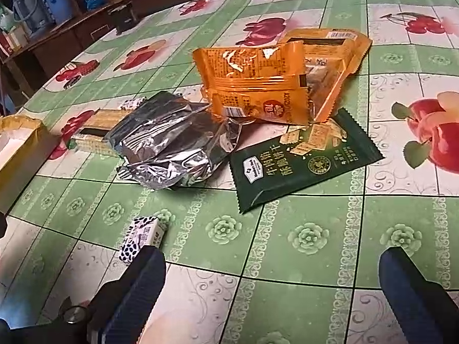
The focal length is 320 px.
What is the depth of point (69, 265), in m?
0.191
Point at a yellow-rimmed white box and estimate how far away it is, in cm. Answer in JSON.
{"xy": [4, 130], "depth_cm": 36.2}
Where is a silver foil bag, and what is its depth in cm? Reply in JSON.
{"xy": [170, 144], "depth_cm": 20.4}
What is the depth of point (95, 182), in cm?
24.9
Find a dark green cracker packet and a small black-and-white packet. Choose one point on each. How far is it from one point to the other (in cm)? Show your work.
Dark green cracker packet: at (304, 160), depth ≈ 19.9 cm
Small black-and-white packet: at (141, 236), depth ≈ 17.8 cm
Gap across the image ≈ 11.0 cm
Depth gap = 19.9 - 17.8 = 2.1 cm
Distance = sqrt(gap across the image^2 + depth gap^2) = sqrt(11.0^2 + 2.1^2) = 11.2 cm
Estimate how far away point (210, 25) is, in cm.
45.4
